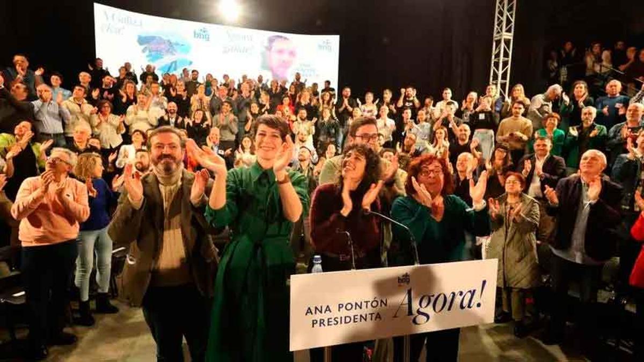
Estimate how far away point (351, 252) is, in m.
2.709
